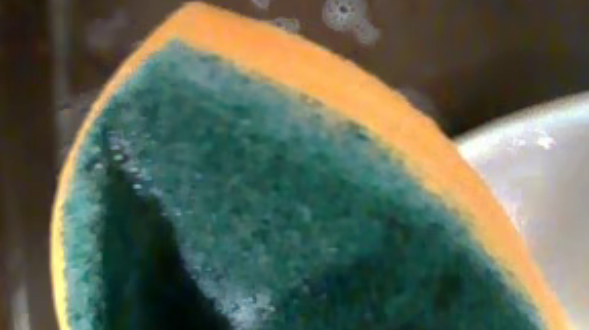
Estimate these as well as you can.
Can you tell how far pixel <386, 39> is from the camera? Approximately 5.8 inches.
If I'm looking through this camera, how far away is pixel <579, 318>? Depth: 6.6 inches.
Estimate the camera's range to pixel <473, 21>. Around 5.8 inches.
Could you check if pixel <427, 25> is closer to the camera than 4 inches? nope
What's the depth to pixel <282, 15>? That's 5.7 inches.
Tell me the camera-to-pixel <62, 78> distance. Approximately 5.8 inches.
